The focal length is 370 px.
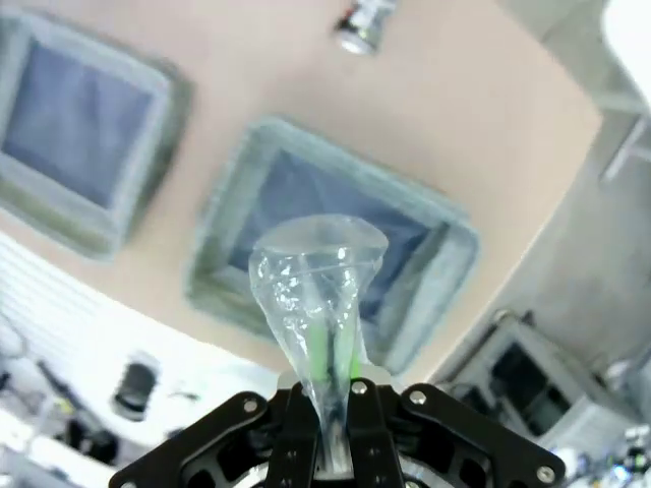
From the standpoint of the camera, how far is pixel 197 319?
48.8cm

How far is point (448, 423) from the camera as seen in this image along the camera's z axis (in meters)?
0.09

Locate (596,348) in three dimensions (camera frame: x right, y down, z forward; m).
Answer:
(1.797, 0.618, 1.934)

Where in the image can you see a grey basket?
(228, 219)

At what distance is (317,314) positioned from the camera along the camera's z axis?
0.381 feet

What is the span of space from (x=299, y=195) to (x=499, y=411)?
1.40m

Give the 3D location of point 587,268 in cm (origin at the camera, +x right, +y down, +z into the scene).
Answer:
(144.0, 7.8, 168.0)

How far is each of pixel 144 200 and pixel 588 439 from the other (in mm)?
1607

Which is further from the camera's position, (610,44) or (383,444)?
(610,44)

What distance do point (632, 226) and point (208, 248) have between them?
7.425 feet

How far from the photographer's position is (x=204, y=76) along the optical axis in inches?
14.49

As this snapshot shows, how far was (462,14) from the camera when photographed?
0.36 metres

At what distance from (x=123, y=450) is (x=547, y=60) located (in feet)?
3.88

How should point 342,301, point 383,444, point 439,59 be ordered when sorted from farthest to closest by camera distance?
point 439,59, point 342,301, point 383,444

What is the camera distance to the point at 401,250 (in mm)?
464

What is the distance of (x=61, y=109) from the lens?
0.35 metres

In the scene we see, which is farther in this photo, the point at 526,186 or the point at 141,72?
the point at 526,186

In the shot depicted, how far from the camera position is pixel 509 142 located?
430mm
